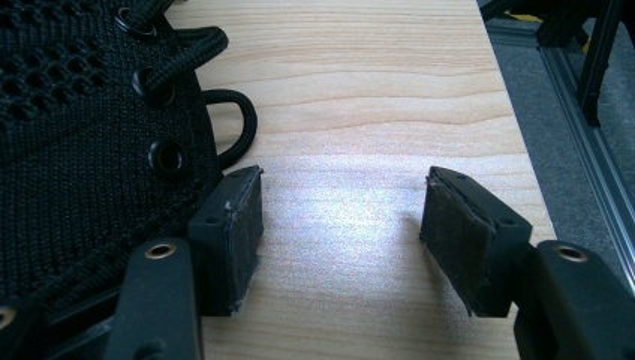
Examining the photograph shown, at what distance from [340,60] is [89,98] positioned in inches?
4.23

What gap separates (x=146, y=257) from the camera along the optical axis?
0.06m

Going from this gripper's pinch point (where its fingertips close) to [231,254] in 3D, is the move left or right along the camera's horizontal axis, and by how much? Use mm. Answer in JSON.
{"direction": "left", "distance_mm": 27}

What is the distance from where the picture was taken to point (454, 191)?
0.09 meters

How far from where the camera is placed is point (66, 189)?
0.272 ft

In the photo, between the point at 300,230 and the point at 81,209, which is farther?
the point at 300,230

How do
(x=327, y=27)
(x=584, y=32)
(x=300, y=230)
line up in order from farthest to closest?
1. (x=584, y=32)
2. (x=327, y=27)
3. (x=300, y=230)

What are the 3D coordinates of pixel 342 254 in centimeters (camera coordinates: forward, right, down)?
(11.9, 0.9, 2.7)

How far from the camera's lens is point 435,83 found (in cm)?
15.2

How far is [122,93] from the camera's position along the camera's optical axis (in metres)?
0.10

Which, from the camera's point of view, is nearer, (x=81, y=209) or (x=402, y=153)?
(x=81, y=209)

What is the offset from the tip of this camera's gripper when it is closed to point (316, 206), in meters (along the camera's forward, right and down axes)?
(0.015, -0.009, 0.004)

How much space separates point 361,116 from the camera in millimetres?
146

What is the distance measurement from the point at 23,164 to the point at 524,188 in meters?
0.16

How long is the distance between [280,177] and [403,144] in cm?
5.4

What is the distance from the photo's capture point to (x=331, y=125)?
14.4 centimetres

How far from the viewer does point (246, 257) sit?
8.2 cm

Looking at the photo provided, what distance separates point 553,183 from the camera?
3.152ft

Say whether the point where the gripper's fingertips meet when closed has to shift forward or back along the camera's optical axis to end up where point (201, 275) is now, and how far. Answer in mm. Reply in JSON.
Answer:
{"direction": "back", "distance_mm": 42}

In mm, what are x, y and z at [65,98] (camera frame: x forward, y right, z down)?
(87, -68, -22)

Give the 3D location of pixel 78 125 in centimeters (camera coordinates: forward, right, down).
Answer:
(8.8, -6.5, -1.5)

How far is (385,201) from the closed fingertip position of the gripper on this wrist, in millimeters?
25

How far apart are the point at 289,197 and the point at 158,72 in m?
0.06

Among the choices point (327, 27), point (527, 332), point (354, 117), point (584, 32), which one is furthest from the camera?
point (584, 32)

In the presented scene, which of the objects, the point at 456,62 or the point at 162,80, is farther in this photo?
the point at 456,62

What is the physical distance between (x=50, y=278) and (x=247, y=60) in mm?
121

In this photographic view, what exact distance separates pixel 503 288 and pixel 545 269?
0.51 inches
